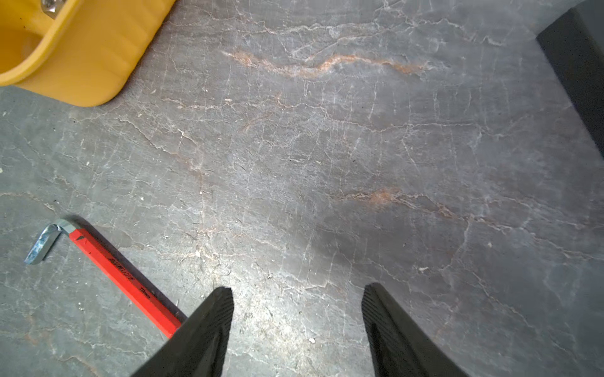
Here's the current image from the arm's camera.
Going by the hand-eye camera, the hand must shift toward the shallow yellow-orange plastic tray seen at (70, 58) up.
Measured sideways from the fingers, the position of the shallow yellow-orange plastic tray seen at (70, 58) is 0.177 meters left.
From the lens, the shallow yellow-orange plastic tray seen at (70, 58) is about 0.163 meters away.
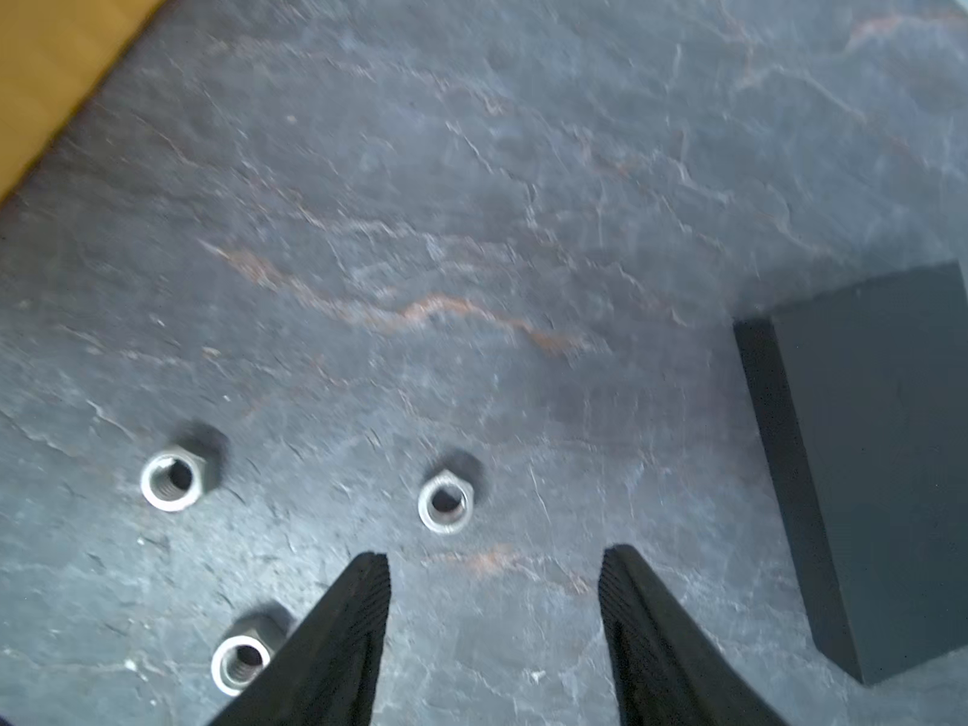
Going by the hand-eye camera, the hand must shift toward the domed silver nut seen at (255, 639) down.
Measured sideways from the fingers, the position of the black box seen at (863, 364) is 0.165 meters right.
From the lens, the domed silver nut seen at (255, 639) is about 0.171 meters away.
